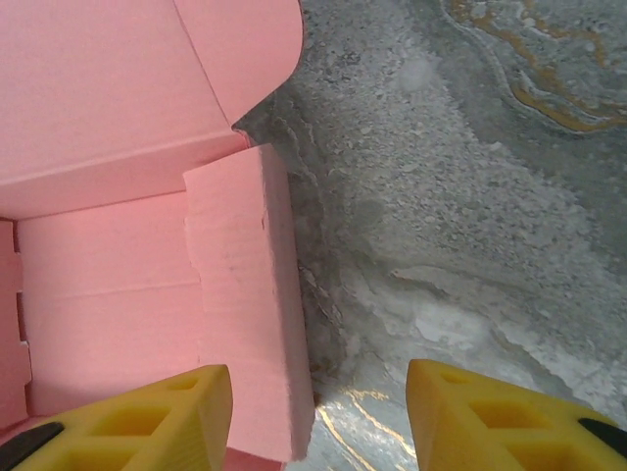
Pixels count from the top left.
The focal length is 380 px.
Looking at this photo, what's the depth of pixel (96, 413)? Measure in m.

0.069 m

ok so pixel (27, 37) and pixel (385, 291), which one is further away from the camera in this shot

Pixel (385, 291)

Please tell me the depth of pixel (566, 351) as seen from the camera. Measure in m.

0.123 m

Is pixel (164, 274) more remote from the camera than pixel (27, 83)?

Yes

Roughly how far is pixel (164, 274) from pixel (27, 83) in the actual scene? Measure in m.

0.091 m

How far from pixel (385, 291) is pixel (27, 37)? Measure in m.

0.135 m

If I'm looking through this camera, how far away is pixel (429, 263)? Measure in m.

0.140 m

